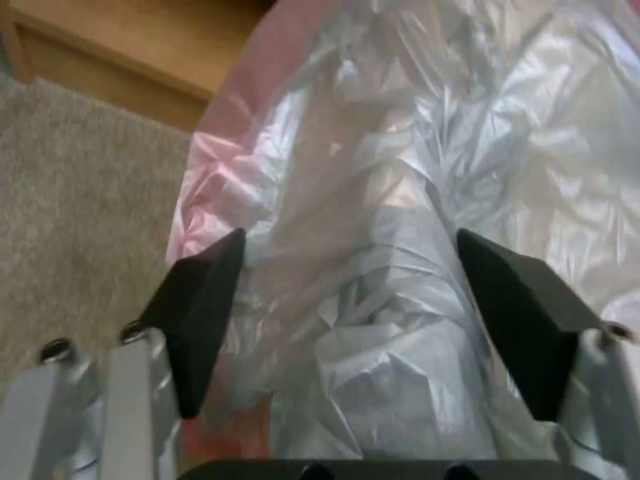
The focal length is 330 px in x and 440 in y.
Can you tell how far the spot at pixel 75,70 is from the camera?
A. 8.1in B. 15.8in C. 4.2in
B
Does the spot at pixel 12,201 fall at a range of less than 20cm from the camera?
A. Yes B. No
B
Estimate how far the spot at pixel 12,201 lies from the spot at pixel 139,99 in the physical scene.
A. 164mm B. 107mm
A
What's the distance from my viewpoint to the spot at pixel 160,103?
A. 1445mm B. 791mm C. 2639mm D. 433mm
D
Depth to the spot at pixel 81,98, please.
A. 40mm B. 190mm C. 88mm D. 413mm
D
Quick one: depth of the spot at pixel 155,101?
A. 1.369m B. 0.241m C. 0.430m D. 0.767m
C
